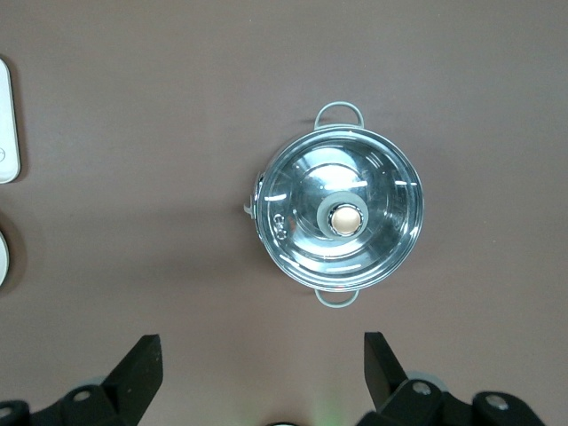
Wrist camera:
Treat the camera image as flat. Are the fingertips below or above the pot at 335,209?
below
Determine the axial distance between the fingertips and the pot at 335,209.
~11.4 in
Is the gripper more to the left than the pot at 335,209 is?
yes
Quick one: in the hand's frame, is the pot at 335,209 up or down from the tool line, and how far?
up by 1.3 in
